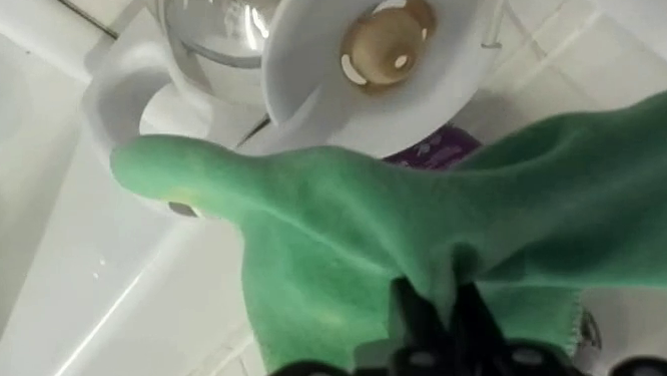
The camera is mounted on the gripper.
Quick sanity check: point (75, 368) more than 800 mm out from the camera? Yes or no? no
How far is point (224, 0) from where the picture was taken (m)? 0.389 m
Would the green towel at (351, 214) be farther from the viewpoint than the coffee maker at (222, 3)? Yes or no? no
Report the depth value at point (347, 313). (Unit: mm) 173 mm
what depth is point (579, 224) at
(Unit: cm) 16.4 cm
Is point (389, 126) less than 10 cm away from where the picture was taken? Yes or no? no
